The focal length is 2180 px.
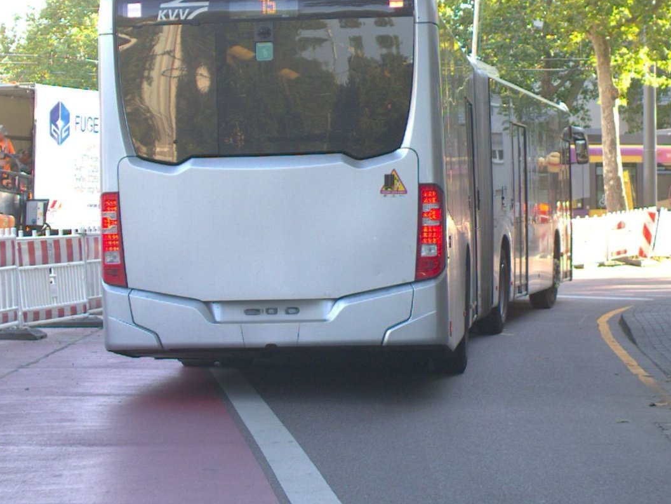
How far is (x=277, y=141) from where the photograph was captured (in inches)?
592

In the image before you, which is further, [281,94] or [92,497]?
[281,94]

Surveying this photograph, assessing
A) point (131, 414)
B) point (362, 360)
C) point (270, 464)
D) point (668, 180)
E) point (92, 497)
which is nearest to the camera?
point (92, 497)

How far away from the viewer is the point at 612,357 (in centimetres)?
2116

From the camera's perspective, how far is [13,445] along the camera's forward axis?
12.9 m

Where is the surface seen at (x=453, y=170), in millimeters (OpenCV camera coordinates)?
(805, -550, 14857)

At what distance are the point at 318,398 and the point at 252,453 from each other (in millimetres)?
3601

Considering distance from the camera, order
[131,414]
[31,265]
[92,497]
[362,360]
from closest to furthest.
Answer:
[92,497], [131,414], [362,360], [31,265]

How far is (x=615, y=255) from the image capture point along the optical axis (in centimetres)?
4595

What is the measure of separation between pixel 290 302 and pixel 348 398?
4.96 feet

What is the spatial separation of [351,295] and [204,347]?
3.56 ft

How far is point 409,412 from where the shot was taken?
1525 cm

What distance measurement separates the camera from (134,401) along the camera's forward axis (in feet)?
52.0

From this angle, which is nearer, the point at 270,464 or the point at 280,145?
the point at 270,464

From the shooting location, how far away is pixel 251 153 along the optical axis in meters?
15.1

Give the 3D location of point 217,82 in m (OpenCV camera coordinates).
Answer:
(-0.82, -1.17, 15.09)

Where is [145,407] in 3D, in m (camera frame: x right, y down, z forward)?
(-1.35, 1.09, 15.43)

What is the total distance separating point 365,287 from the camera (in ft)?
49.2

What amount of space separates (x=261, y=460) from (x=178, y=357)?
3.04 meters

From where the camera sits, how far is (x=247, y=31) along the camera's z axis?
1506 cm

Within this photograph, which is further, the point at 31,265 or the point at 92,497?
the point at 31,265

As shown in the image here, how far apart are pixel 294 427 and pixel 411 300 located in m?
1.36

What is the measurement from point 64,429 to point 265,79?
2.89 m
